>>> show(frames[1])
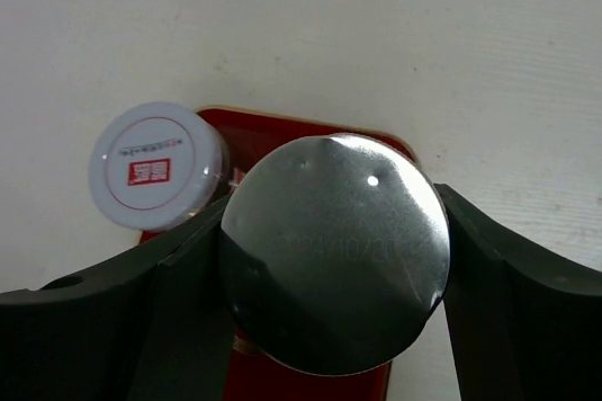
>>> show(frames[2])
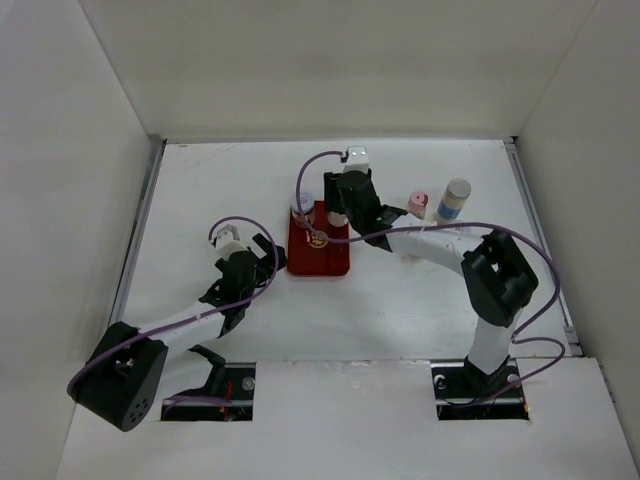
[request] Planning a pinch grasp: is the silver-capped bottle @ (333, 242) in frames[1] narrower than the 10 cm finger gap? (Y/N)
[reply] Y
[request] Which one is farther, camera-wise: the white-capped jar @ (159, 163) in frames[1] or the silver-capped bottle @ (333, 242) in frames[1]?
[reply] the white-capped jar
